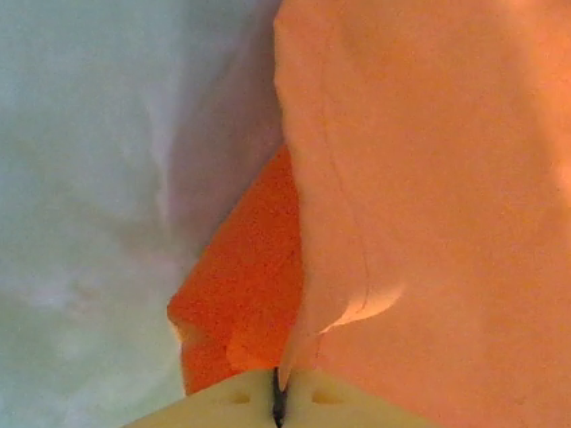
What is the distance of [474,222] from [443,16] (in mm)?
69

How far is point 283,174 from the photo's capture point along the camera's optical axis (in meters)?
0.150

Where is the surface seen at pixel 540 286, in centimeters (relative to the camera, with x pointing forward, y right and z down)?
(19.6, 9.4, 2.6)

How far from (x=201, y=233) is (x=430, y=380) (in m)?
0.095

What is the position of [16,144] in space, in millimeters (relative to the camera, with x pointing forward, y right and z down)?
(122, -63, -16)

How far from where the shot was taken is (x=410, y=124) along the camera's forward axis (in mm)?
169

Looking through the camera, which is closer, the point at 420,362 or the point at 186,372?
the point at 186,372

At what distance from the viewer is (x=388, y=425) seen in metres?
0.072

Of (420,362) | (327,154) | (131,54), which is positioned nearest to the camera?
(131,54)

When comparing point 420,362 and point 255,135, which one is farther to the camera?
point 420,362

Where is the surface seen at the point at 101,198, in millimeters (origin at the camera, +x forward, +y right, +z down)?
(133, -46, -4)

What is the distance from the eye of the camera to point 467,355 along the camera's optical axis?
0.614 feet

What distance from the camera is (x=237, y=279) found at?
0.459 feet

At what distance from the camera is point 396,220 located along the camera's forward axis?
0.170 meters

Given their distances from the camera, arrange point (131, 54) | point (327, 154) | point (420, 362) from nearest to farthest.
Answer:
1. point (131, 54)
2. point (327, 154)
3. point (420, 362)

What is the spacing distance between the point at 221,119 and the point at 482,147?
0.092m

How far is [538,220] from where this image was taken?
19.2 cm

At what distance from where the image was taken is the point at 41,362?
13.0 cm

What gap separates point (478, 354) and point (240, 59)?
0.131m

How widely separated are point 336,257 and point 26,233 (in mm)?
82

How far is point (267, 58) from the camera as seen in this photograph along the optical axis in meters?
0.150

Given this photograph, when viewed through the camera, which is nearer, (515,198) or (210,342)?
(210,342)

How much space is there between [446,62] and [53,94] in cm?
11.9
